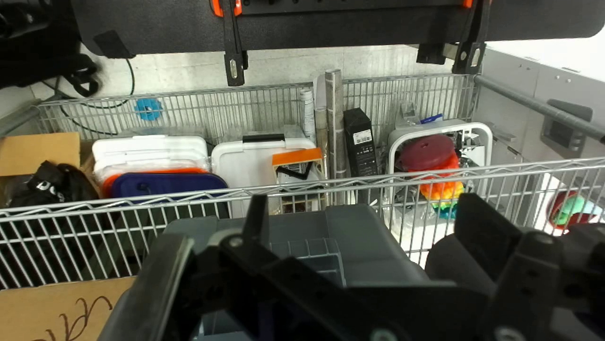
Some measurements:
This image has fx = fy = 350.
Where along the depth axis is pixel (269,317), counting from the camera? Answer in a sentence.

That's 0.098 metres.

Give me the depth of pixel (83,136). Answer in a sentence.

It's about 1.130 metres away.

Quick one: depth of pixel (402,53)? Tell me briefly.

Looks like 1.106 metres.

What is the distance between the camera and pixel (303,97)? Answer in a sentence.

Pixel (303,97) sits about 1.041 metres away.

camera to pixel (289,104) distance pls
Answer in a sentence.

That's 1.124 metres.

